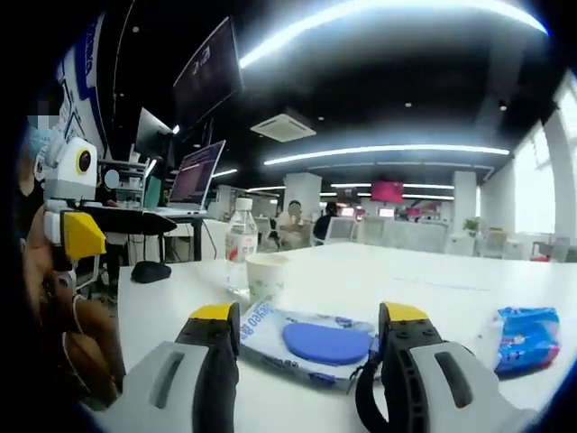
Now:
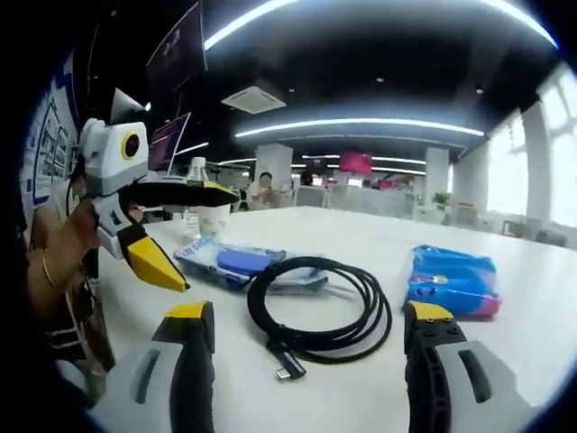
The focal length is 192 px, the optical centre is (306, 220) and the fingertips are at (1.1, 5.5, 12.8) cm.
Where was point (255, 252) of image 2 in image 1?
[324, 322]
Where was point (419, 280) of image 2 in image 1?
[505, 345]
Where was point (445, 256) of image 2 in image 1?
[524, 315]
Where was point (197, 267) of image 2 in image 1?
[262, 357]
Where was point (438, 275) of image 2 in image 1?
[517, 335]
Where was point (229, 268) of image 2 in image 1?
[306, 358]
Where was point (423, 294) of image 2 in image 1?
[510, 359]
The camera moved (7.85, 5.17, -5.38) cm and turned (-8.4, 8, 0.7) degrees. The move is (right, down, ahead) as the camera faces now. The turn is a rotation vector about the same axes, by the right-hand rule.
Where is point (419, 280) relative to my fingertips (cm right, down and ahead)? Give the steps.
In image 1: (505, 345)
Lens distortion: too large to triangulate
Depth by eye ≈ 18.1 cm
Right of the camera ≈ 12.7 cm
Down from the camera ≈ 6.8 cm
Offset = (right, down, depth) − fingertips = (12.7, 6.8, 18.1) − (1.1, 5.5, 12.8) = (11.6, 1.3, 5.3) cm
Would the fingertips close on that exact spot? no
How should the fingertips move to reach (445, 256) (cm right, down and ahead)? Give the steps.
In image 1: (524, 315)
Lens distortion: too large to triangulate
Depth by eye ≈ 19.4 cm
Right of the camera ≈ 17.6 cm
Down from the camera ≈ 4.6 cm
Offset = (right, down, depth) − fingertips = (17.6, 4.6, 19.4) − (1.1, 5.5, 12.8) = (16.5, -0.9, 6.6) cm
Would the fingertips close on that exact spot? no
